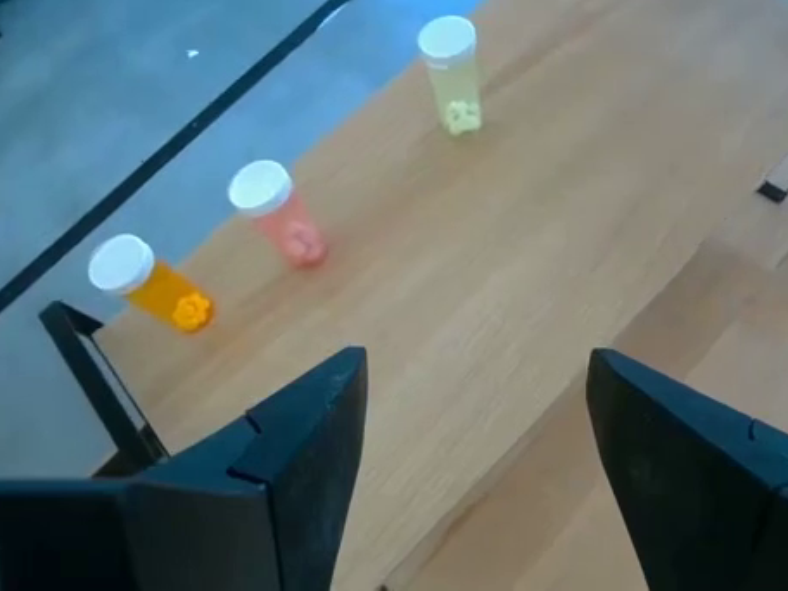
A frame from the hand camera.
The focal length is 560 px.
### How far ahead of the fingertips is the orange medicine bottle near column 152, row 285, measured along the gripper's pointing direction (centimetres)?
14.0

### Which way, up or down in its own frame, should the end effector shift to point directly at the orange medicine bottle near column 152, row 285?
down

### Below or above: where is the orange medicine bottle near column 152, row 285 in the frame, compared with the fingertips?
above

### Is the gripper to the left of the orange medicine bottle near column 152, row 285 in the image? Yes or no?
no

